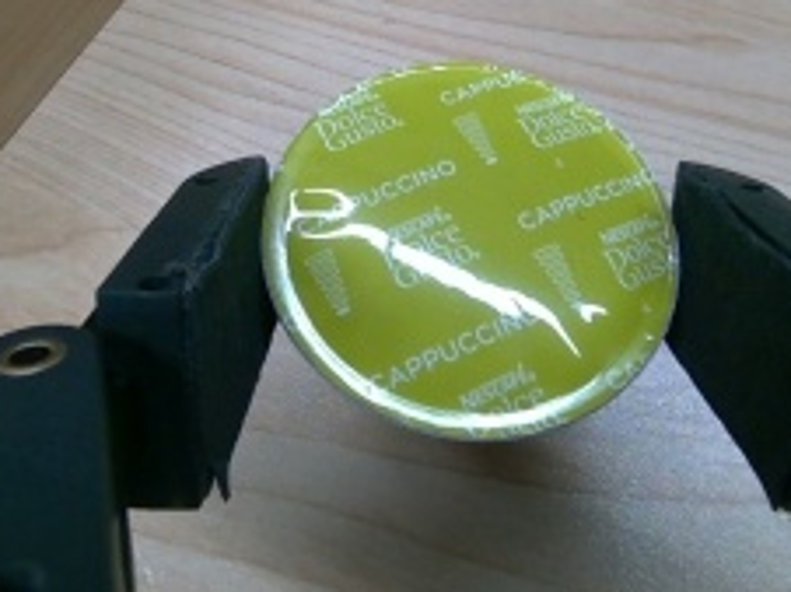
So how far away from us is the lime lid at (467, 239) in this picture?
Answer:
8.3 centimeters
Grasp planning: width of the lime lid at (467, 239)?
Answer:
4.6 centimeters
